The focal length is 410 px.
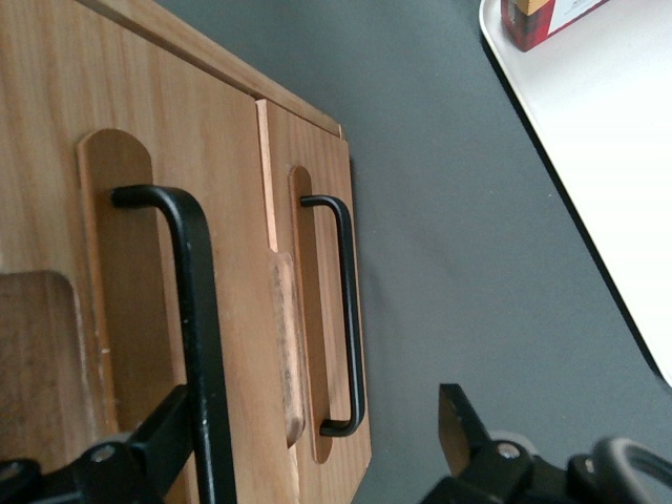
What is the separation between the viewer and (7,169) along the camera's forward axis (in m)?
0.114

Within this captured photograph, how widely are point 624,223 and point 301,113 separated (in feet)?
0.885

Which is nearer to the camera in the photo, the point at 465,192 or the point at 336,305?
the point at 336,305

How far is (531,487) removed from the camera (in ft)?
0.288

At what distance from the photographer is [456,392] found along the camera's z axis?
5.07 inches

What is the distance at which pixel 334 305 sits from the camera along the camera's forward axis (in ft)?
1.036

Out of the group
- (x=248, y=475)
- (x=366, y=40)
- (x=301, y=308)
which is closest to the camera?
(x=248, y=475)

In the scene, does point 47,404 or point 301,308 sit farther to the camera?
point 301,308

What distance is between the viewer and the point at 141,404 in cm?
14.5

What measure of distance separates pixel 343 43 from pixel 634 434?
0.433m

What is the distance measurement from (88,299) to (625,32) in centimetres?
39.7

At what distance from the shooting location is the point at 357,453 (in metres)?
0.364

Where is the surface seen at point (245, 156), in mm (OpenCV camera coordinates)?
(-54, -54, 227)

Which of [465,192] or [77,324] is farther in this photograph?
[465,192]

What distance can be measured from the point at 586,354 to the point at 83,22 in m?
0.397

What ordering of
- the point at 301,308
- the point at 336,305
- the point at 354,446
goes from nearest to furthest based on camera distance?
the point at 301,308, the point at 336,305, the point at 354,446

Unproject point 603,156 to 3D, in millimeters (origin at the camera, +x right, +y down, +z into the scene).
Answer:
(211, -77, 323)

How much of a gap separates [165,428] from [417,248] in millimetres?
302

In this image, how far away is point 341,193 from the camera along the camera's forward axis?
35.9 centimetres

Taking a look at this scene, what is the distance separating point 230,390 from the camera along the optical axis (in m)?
0.202

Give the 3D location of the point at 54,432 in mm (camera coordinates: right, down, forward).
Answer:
(-89, 56, 124)

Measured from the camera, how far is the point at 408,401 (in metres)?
0.402

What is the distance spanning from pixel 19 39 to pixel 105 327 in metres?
0.092
